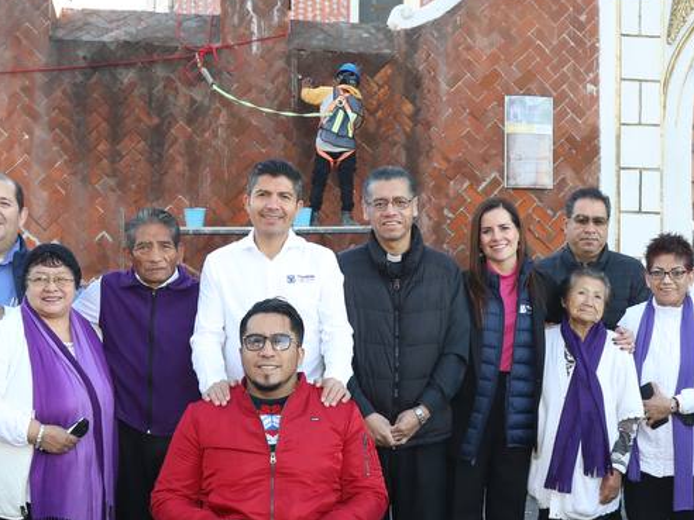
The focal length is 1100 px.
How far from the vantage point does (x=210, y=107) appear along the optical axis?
10.2m

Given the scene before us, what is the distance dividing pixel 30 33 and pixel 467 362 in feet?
23.6

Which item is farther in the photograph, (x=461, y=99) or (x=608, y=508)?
(x=461, y=99)

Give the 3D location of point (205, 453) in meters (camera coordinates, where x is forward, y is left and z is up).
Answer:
(3.70, 0.47, -0.65)

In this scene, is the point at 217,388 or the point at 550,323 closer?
the point at 217,388

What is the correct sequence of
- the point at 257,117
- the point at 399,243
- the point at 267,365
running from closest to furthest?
the point at 267,365
the point at 399,243
the point at 257,117

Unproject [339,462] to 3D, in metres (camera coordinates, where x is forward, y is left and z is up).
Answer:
(3.68, 0.02, -0.68)

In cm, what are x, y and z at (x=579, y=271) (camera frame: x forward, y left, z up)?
(443, -95, -5)

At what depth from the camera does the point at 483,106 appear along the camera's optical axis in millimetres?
10397

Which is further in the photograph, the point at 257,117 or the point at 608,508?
the point at 257,117

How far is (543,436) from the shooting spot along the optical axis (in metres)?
4.37

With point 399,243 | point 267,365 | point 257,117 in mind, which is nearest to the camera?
point 267,365

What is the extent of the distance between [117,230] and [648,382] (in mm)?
6665

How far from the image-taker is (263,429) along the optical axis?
12.1 ft

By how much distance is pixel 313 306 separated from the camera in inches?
167

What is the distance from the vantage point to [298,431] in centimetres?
364

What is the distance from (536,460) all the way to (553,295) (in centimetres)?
68

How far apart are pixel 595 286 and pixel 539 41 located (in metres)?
6.60

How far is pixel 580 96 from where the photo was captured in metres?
10.5

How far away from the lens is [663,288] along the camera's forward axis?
174 inches

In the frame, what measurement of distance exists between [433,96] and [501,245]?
20.2 feet

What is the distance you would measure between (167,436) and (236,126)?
6221 mm

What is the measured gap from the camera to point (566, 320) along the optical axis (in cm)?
445
